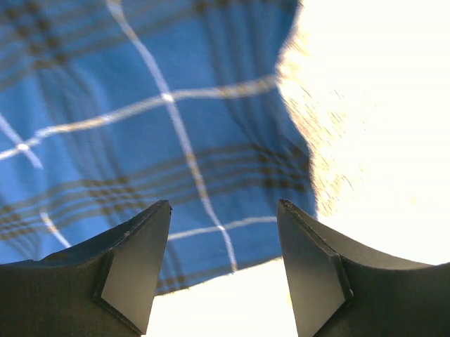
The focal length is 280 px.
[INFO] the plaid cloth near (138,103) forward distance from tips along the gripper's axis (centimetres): 7
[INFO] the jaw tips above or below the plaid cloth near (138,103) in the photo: below
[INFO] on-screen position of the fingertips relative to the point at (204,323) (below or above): above
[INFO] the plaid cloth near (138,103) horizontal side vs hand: left
